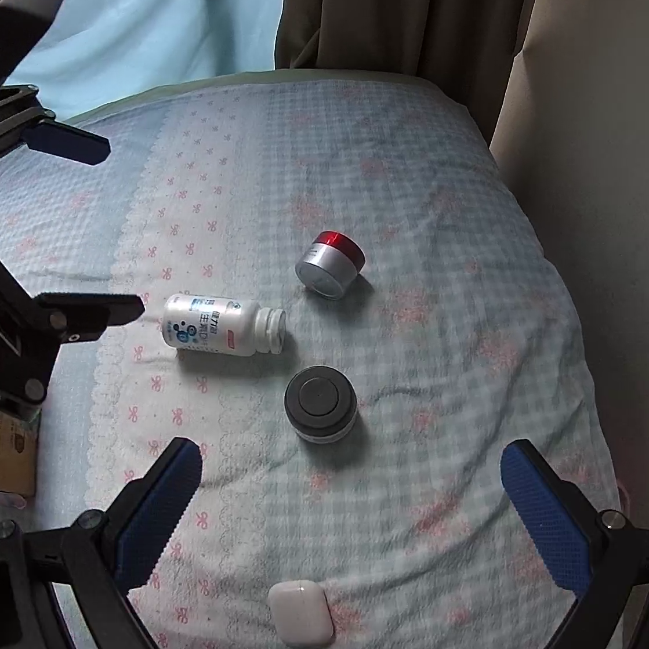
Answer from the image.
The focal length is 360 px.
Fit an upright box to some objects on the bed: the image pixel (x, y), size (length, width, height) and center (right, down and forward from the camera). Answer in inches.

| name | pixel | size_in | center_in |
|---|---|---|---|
| silver jar with red lid | [333, 261] | [1.9, 1.7, 1.8] | [0.3, -2.0, 12.8] |

